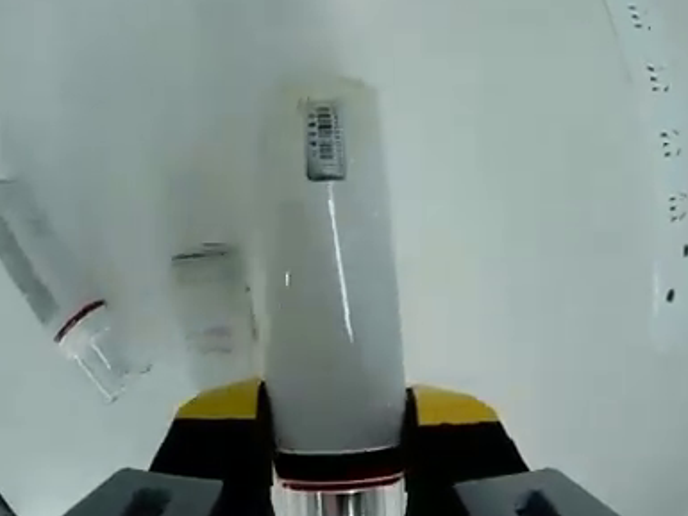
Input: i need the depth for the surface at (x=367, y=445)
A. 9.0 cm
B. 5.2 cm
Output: A
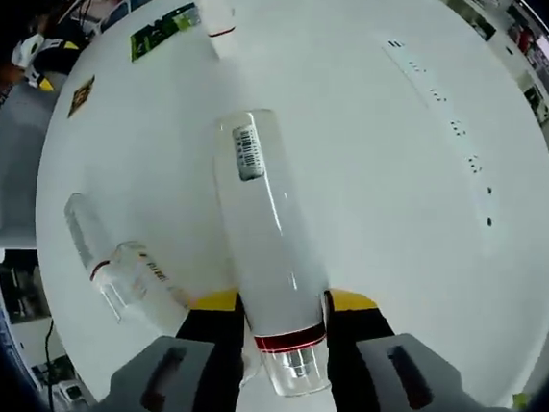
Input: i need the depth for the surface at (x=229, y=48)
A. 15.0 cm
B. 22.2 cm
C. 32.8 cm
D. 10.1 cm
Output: A
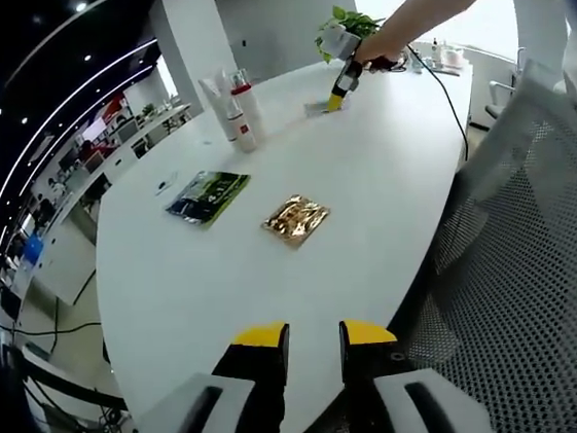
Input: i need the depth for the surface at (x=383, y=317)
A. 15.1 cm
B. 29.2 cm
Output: A
